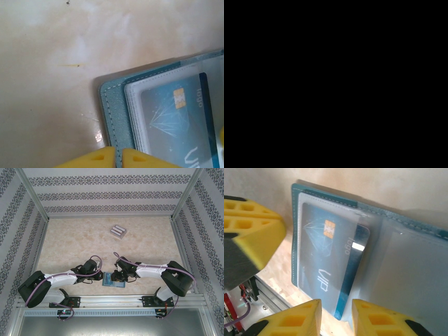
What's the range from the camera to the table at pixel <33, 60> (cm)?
Roughly 8.8 cm

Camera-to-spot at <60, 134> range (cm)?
Roughly 9.5 cm

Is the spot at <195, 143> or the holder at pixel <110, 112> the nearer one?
The holder at pixel <110, 112>

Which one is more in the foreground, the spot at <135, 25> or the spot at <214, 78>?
The spot at <135, 25>

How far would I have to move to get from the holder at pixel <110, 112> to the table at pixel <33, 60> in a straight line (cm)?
Roughly 4.3 cm

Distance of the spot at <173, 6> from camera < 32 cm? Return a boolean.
True

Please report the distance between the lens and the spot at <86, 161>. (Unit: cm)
Roughly 7.5 cm

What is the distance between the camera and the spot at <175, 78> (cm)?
Roughly 11.7 cm

